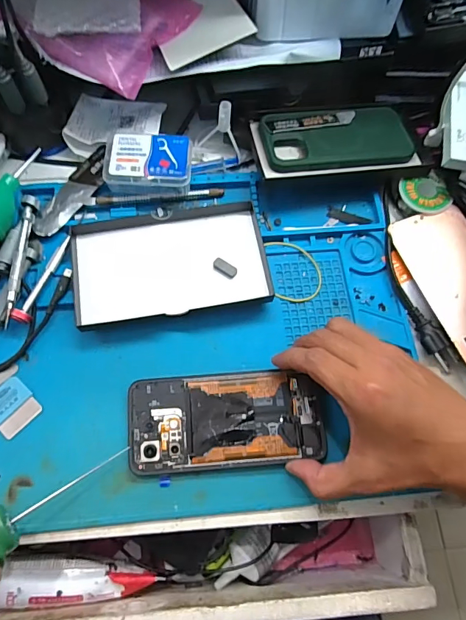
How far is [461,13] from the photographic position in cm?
38.9

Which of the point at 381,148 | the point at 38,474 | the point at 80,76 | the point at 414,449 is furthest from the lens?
the point at 381,148

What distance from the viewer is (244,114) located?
0.435 metres

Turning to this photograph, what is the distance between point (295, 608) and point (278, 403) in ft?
0.521

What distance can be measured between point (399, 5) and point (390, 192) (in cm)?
16.7

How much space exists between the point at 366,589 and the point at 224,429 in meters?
0.174

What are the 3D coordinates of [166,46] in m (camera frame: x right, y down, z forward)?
(-0.062, -0.246, 0.384)

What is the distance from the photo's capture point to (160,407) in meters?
0.346

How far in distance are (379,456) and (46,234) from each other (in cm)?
34.8

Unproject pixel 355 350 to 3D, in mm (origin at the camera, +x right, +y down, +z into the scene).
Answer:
(89, 29, 303)

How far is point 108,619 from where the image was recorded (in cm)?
31.9

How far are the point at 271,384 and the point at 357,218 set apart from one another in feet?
0.652

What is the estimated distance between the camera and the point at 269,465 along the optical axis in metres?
0.337

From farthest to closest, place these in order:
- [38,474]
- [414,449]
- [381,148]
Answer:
[381,148]
[38,474]
[414,449]

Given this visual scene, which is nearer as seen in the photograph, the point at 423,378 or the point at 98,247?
the point at 423,378

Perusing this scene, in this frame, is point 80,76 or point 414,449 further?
point 80,76

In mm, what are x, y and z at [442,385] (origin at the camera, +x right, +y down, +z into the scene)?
(150, 55, 303)

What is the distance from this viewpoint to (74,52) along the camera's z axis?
0.371 meters

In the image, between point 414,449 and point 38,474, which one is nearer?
point 414,449

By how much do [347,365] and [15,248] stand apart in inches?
12.14

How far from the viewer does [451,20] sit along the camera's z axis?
15.27 inches

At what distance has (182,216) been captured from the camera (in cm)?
40.6

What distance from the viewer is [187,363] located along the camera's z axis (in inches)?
14.63
